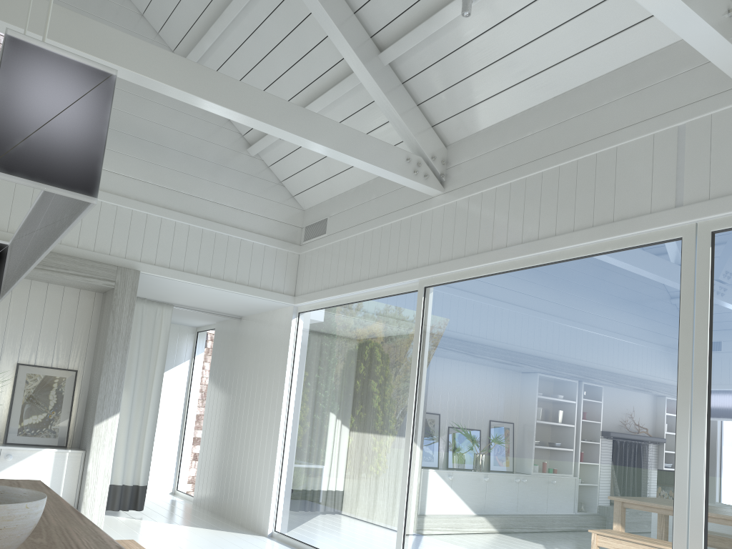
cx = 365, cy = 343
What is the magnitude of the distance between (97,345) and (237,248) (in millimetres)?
1642

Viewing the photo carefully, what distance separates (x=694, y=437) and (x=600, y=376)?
635mm

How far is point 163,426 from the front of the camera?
8952 mm

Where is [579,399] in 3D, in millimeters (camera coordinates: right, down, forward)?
(1248, 329, 3685)

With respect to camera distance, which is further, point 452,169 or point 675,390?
point 452,169

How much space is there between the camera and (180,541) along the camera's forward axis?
5820mm

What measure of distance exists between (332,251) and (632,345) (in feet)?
11.3

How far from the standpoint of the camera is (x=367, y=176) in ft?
19.2

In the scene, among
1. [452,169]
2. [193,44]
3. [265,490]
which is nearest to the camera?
[452,169]

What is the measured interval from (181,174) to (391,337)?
8.72 ft

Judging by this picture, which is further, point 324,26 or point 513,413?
point 324,26

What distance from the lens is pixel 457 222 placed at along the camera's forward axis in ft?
15.7

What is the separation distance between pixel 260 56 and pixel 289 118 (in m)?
1.68

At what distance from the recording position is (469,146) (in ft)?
15.7

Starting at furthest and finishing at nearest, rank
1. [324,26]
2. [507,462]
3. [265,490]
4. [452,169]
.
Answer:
[265,490], [452,169], [324,26], [507,462]

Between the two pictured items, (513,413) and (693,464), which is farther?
(513,413)

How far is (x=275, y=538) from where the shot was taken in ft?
21.0

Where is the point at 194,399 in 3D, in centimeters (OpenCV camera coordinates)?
(-251, 82, 923)

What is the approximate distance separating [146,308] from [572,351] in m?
5.06

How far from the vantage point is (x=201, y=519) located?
7.12 metres

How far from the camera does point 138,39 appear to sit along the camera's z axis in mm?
3626

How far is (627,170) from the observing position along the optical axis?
3.62m

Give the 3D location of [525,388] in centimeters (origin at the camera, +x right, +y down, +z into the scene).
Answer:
(102, 29, 403)
